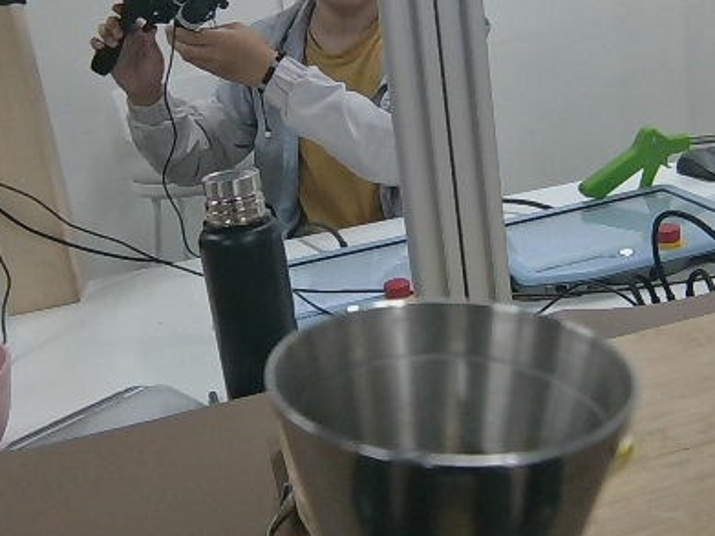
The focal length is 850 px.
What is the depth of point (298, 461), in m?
0.21
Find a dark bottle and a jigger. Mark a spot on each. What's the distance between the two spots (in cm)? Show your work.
Dark bottle: at (244, 253), depth ≈ 68.9 cm
Jigger: at (401, 483), depth ≈ 17.6 cm
Offset across the image ≈ 10.8 cm
Depth offset = 68.9 − 17.6 = 51.3 cm
Distance = √(offset across the image² + depth offset²) = √(10.8² + 51.3²) = 52.4 cm
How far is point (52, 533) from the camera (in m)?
0.46
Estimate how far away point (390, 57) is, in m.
0.53
